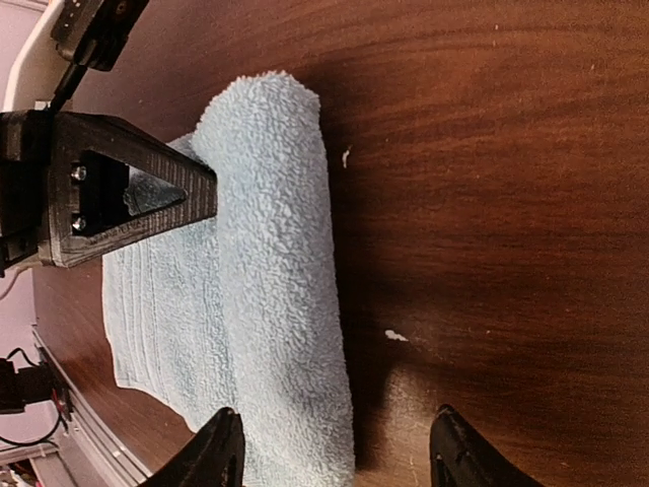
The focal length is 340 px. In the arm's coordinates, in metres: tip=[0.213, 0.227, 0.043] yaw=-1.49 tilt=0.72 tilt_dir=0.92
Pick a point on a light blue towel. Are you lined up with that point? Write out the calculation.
Light blue towel: at (210, 355)
Going straight down, the gripper lands at: (384, 388)
Gap right in the picture ≈ -0.084 m
Gap up in the picture ≈ 0.003 m
Picture right, in the arm's axes = (cos(yaw), sin(yaw)) = (cos(-1.49), sin(-1.49)) = (0.081, -0.997)
Picture up, in the arm's axes = (-sin(yaw), cos(yaw)) = (0.997, 0.081)
Move = gap right × picture right + gap up × picture up = -0.084 × (0.081, -0.997) + 0.003 × (0.997, 0.081) = (-0.004, 0.084) m
Target = tip + move = (0.213, 0.227) + (-0.004, 0.084) = (0.209, 0.311) m
Length of the move = √((-0.004)² + 0.084²) = 0.084 m
Lined up (within 0.02 m)? 0.084 ≥ 0.02, so no
